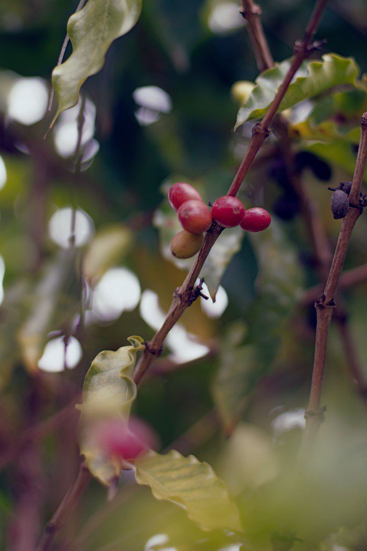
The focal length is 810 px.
Side to side, the width of the yellow unripe coffee berry at <186, 244> is about 1.1 cm.
The cluster of coffee cherries at <204, 218> has a depth from the camera of 31.0 cm.
